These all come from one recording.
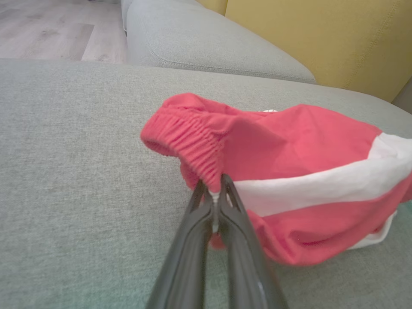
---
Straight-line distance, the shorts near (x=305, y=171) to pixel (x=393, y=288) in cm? 11.3 centimetres.
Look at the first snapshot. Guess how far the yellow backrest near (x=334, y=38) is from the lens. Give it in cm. 67.6 centimetres.
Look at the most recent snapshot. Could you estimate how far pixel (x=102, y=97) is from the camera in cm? 22.2 centimetres.
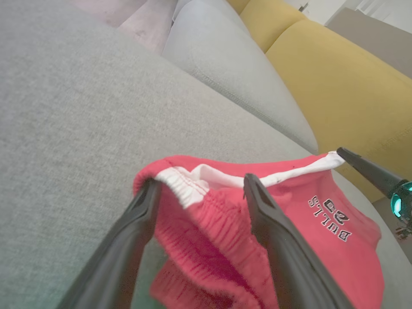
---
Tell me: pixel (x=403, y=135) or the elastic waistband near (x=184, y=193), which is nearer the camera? The elastic waistband near (x=184, y=193).
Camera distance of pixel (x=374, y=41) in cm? 118.2 centimetres.
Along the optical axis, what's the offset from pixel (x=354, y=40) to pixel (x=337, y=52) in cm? -35.6 centimetres.
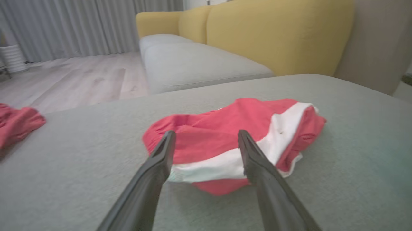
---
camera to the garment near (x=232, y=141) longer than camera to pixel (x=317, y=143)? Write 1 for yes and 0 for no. 0
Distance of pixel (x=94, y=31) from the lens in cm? 284.2 centimetres.
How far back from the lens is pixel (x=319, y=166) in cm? 20.7 centimetres.
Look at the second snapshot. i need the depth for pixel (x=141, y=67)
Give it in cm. 25.2 centimetres.
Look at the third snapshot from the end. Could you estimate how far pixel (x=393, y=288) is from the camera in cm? 12.9 centimetres.
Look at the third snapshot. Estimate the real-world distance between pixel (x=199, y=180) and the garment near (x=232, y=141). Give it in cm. 5.0 centimetres.
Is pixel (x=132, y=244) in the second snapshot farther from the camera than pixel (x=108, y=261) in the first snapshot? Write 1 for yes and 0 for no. 0
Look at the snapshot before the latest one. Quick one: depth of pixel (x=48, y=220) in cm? 10.2 centimetres.
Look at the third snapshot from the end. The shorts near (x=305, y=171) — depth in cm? 11.3 centimetres.
